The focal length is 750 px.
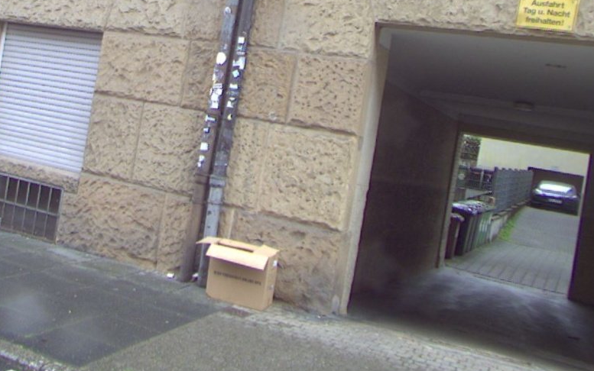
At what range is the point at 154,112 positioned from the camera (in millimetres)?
7010

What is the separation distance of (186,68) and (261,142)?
1003 millimetres

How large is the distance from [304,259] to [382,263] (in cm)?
451

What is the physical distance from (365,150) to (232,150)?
113 cm

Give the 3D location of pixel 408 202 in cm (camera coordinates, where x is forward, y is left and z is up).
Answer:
(1190, -160, -23)

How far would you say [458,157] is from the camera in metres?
15.5

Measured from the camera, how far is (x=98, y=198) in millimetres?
7222

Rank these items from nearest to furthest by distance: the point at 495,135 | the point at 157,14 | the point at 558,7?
the point at 558,7 < the point at 157,14 < the point at 495,135

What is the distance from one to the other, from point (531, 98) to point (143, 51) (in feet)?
18.2

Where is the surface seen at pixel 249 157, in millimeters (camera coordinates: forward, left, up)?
(6700, 424, 237)

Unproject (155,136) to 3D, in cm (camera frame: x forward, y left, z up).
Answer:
(702, 133, 44)

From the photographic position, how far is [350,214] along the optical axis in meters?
6.54

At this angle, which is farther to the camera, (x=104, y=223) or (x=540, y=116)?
(x=540, y=116)

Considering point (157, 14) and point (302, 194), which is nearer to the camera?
point (302, 194)

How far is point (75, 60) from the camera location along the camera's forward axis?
7.48m

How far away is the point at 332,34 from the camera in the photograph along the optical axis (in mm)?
6462

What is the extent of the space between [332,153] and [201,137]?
48.2 inches

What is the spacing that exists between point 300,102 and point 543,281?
1135cm

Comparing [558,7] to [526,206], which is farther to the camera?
[526,206]

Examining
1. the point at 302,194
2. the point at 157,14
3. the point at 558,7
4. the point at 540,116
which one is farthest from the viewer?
the point at 540,116

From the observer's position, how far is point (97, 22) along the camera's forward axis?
23.6ft

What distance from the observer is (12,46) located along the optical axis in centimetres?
772

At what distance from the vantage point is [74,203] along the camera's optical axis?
7.29 m
